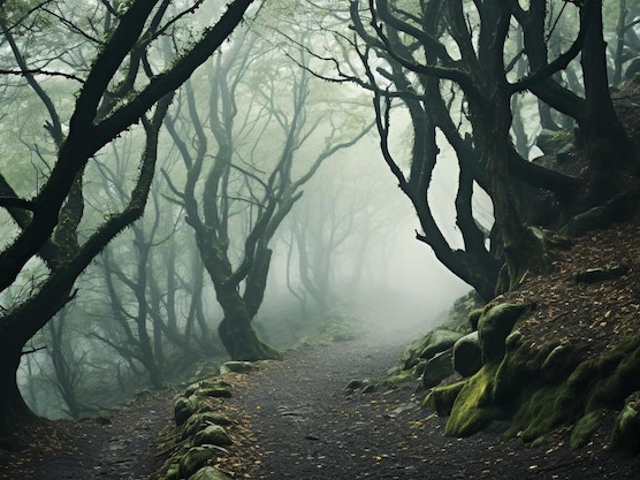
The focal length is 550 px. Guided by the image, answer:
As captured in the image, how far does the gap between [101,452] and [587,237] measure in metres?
9.00

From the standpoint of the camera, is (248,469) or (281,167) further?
(281,167)

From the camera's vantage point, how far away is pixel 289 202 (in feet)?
68.6

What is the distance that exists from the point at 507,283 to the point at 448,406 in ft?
10.9

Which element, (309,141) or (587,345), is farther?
(309,141)

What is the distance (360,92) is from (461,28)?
12.5 meters

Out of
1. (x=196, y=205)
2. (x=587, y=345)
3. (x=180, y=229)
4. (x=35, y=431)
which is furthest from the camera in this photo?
(x=180, y=229)

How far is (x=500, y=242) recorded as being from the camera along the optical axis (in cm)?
1264

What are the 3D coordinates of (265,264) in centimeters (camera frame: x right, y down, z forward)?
(-196, 87, 1978)

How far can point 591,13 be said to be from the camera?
887 centimetres

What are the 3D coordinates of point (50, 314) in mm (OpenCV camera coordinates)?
(-5195, 1440, 10542)

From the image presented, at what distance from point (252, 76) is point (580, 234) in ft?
53.6

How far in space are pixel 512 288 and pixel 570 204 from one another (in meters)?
2.66

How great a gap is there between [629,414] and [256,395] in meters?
8.12

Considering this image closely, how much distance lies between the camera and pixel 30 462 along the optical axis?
8408mm

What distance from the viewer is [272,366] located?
1580cm

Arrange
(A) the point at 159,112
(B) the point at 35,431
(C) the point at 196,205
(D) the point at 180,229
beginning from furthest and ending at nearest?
(D) the point at 180,229 → (C) the point at 196,205 → (A) the point at 159,112 → (B) the point at 35,431

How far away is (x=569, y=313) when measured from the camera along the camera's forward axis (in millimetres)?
7363

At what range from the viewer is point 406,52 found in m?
13.5

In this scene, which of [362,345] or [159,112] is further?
[362,345]

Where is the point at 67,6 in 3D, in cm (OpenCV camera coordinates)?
(-765, -707, 1659)

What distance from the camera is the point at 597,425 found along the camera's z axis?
17.3ft

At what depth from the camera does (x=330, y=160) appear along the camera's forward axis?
37274 mm
